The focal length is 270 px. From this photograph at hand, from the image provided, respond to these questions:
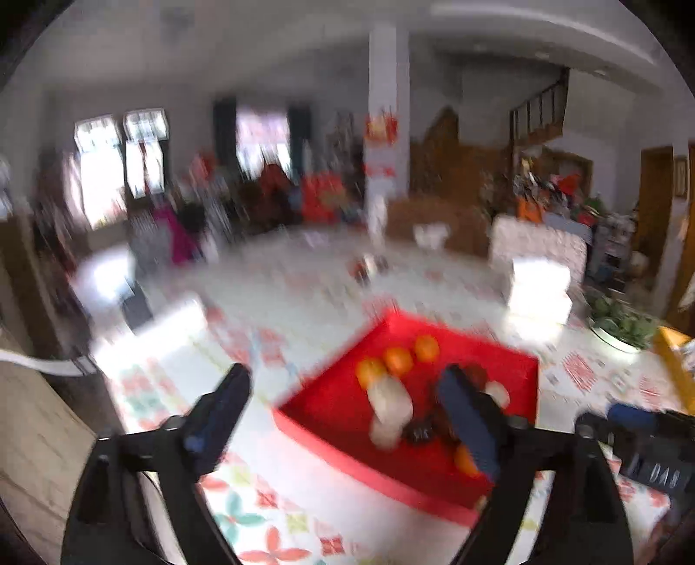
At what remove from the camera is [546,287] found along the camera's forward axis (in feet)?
1.351

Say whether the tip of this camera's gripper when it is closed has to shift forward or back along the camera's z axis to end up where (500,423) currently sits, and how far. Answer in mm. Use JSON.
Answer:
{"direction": "back", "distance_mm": 65}

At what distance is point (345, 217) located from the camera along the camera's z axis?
2765 millimetres

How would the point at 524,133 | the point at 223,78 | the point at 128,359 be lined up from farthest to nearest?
1. the point at 223,78
2. the point at 524,133
3. the point at 128,359

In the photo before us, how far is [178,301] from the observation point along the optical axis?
46.0 cm

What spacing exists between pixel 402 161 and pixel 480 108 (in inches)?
107.13

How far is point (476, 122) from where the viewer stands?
356.2 cm

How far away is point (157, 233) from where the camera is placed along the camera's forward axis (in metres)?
0.797

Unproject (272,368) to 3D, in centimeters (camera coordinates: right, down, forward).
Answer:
(-9.2, 9.4, 31.4)

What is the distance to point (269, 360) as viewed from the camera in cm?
33.0

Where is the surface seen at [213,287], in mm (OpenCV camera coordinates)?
(-280, -11, 516)

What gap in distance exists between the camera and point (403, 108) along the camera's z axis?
7.370 ft

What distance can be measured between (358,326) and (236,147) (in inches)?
225.67

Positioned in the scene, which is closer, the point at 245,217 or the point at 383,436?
the point at 383,436

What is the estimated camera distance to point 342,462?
0.183m

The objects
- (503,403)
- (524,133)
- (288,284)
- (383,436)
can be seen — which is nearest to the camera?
(383,436)

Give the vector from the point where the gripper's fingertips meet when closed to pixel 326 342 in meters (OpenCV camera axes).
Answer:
(-0.027, 0.034, 0.239)

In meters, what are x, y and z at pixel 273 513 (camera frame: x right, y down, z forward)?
(-0.058, 0.175, 0.153)

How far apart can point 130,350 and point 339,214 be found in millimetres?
2634

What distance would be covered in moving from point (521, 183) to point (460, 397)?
300.5cm

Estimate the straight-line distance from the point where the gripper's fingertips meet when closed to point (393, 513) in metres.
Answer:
0.147

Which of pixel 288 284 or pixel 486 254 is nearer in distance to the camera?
pixel 288 284

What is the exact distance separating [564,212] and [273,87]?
18.721 feet

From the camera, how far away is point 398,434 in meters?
0.208

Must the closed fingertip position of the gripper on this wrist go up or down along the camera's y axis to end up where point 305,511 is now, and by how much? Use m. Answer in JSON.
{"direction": "down", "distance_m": 0.139}

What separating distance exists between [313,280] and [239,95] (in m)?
5.797

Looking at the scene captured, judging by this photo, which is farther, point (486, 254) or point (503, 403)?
point (486, 254)
